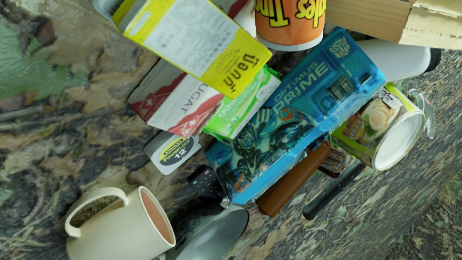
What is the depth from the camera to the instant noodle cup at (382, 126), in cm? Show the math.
Edges: (411, 100), (354, 157)
Physical size across the line of sight ≈ 12.9 cm
Size in the image = √((411 - 354)² + (157 - 100)²) = 81 px
Focal length ≈ 490 px
Depth = focal length · physical size / size in the image = 490 · 12.9 / 81 = 78.0 cm
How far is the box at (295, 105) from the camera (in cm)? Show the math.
Edges: (219, 181), (364, 52)
Physical size across the line of sight ≈ 24.8 cm
Size in the image = √((364 - 219)² + (181 - 52)²) = 194 px
Depth = focal length · physical size / size in the image = 490 · 24.8 / 194 = 62.6 cm
